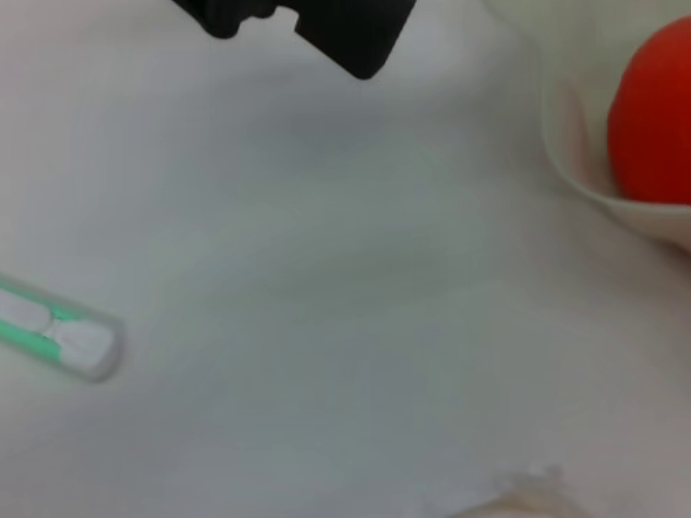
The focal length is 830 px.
**depth check: the spot at pixel (246, 422) beyond the spot at pixel (67, 55)?**
Nope.

**Could you work out the distance between the spot at pixel (325, 19) and the spot at pixel (246, 422)?**
The distance is about 4.6 inches.

**how far away is the spot at pixel (272, 176) from the camera in this shot**
11.4 inches or so.

**How much distance separates the camera from the spot at pixel (325, 19)?**
Depth: 7.6 inches.

**The spot at pixel (99, 218) is how far from the camera?**
That's 10.9 inches.

